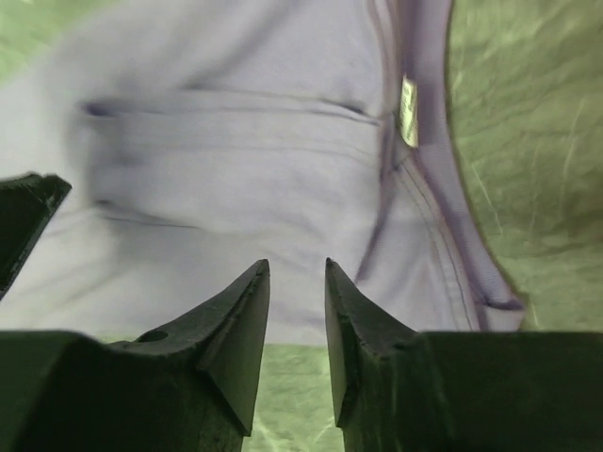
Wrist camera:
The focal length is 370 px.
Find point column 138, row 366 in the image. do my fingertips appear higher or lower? In the image, the fingertips appear higher than point column 138, row 366.
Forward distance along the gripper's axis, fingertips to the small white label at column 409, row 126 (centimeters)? In the gripper's forward direction, the gap from the tips to the small white label at column 409, row 126 measures 6.4 cm.
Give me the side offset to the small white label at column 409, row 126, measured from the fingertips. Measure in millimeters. Measured left/right from the fingertips, the small white label at column 409, row 126 sits 52 mm to the right.
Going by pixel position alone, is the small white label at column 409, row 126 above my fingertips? Yes.
